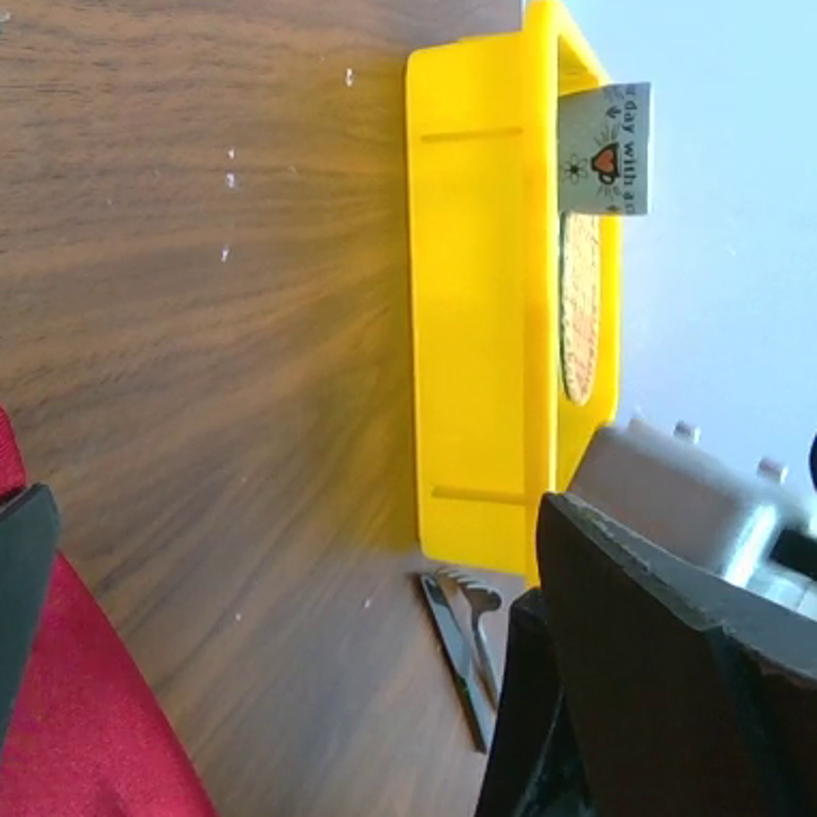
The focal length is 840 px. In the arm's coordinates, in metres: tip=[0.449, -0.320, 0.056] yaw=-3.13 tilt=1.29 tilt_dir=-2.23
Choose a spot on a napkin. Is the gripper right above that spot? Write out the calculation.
Napkin: at (78, 762)
Spot straight below the gripper: (83, 496)
Gap right in the image ≈ -0.007 m
Gap up in the image ≈ -0.050 m
Image right, in the arm's axes = (cos(yaw), sin(yaw)) = (cos(-3.13), sin(-3.13)) = (-1.000, -0.012)
Image up, in the arm's axes = (-sin(yaw), cos(yaw)) = (0.012, -1.000)
Move = gap right × image right + gap up × image up = -0.007 × (-1.000, -0.012) + (-0.050) × (0.012, -1.000) = (0.006, 0.050) m
Goal = tip + move = (0.449, -0.320) + (0.006, 0.050) = (0.455, -0.270) m
Distance to move = √(0.006² + 0.050²) = 0.050 m
Lined up (within 0.02 m)? 0.050 ≥ 0.02, so no
